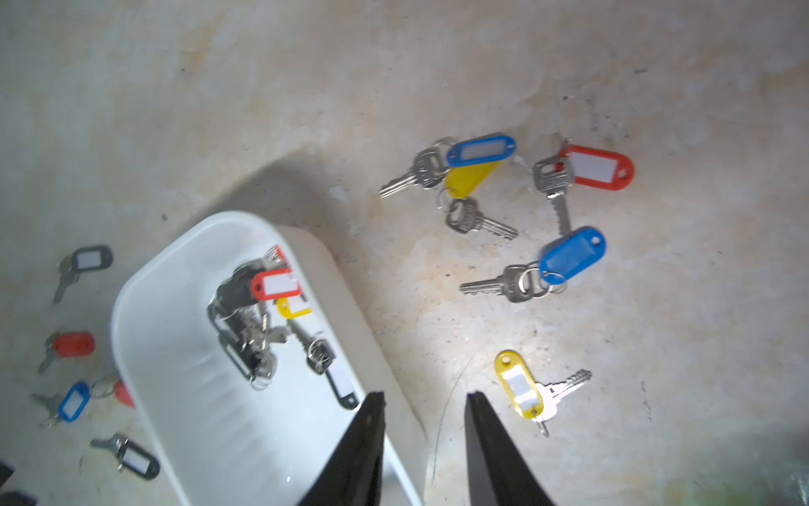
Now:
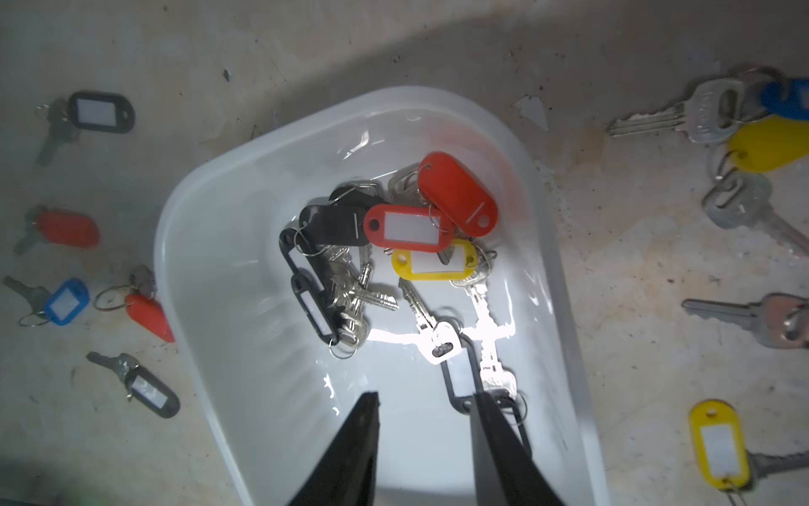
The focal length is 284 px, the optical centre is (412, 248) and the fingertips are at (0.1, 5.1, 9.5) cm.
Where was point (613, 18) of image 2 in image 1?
[363, 134]
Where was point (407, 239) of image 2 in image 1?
[280, 291]
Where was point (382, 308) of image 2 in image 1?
[280, 343]
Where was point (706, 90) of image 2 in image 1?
[420, 159]
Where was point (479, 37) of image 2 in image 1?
[298, 161]
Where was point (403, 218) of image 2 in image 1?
[274, 278]
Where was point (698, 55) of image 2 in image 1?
[412, 142]
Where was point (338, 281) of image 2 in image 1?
[246, 331]
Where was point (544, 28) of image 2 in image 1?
[330, 148]
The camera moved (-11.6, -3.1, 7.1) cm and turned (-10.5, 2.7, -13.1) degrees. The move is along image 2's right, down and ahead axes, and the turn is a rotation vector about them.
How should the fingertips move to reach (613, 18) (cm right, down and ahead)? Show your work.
Same point in image 1: (363, 134)
Lens distortion: small
With the camera's turn undone = (363, 134) rotated by (10.5, -2.7, 13.1) degrees = (380, 56)
Disparity in x = 380 - 613 = -233 px
Pixels from centre = 380 - 412 = -32 px
Depth = (focal length · move right - pixels from centre · move ahead) / disparity = (284 · (-11.6) - (-32) · 7.1) / (-233) = (-3294.4 - (-227.2)) / (-233) = -3067.2 / (-233) = 13.2 cm
Right of the camera ≈ 9.4 cm
Down from the camera ≈ -10.0 cm
From the fingertips = (right, down, depth) - fingertips = (9.4, -10.0, 13.2) - (0.1, 5.1, 9.5) = (9.3, -15.1, 3.7) cm
Would the fingertips close on that exact spot? no
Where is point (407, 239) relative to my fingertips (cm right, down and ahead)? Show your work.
Same point in image 1: (280, 291)
Lens distortion: small
With the camera's turn undone = (280, 291) rotated by (10.5, -2.7, 13.1) degrees = (263, 206)
Disparity in x = 263 - 407 = -144 px
Pixels from centre = 263 - 412 = -149 px
Depth = (focal length · move right - pixels from centre · move ahead) / disparity = (284 · (-11.6) - (-149) · 7.1) / (-144) = (-3294.4 - (-1057.9)) / (-144) = -2236.5 / (-144) = 15.5 cm
Right of the camera = (x - centre x) · depth / focal length = (407 - 412) · 15.5 / 284 = -0.3 cm
Down from the camera = (y - centre y) · depth / focal length = (239 - 248) · 15.5 / 284 = -0.5 cm
From the fingertips = (right, down, depth) - fingertips = (-0.3, -0.5, 15.5) - (0.1, 5.1, 9.5) = (-0.4, -5.6, 6.0) cm
Would the fingertips close on that exact spot? no
